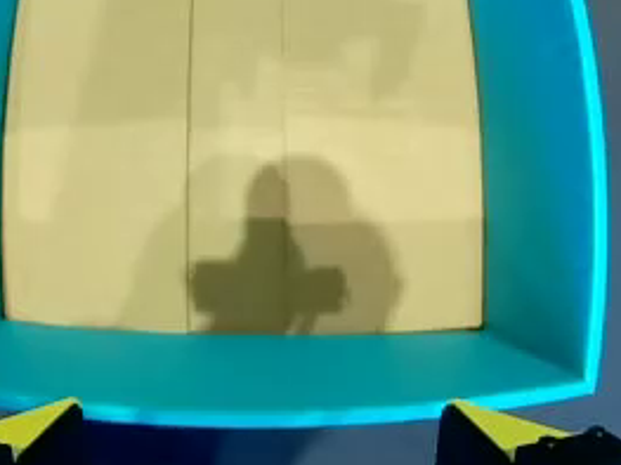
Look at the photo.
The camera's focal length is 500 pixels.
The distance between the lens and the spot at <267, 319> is 338 mm.
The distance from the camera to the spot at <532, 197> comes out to 282 mm.
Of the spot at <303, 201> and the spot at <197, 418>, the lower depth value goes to the spot at <197, 418>.
